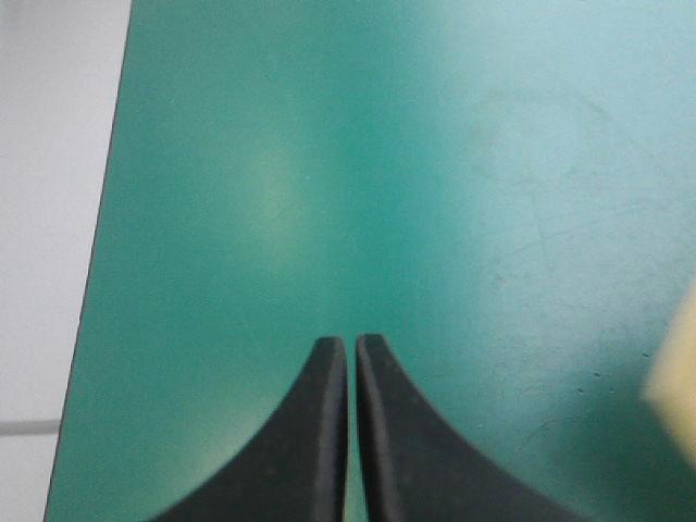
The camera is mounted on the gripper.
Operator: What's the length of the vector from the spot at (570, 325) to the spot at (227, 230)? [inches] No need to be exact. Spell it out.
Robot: ten inches
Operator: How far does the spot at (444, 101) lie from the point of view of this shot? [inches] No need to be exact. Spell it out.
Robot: sixteen inches
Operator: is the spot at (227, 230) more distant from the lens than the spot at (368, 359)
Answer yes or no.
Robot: yes
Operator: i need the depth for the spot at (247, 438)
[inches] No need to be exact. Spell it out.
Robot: fourteen inches
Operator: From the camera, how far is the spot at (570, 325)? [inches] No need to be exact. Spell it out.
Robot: thirteen inches
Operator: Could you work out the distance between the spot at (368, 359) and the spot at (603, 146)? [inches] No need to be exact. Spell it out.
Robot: thirteen inches
